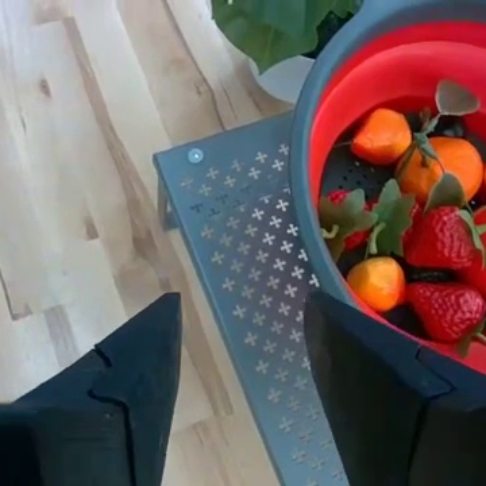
**Question:** Hey, if someone wanted to slide the small orange fruit seen at x=382, y=137 so it lines up with the gripper, would they push it right or left in the photo?
**Answer:** Left.

**Question:** Which vertical direction in the image leads the gripper away from the small orange fruit seen at x=382, y=137?
**Answer:** Down.

**Question:** Quick check: if the gripper pushes 3.1 inches straight ahead, do the fingertips go beyond the small orange fruit seen at x=382, y=137?
**Answer:** No.

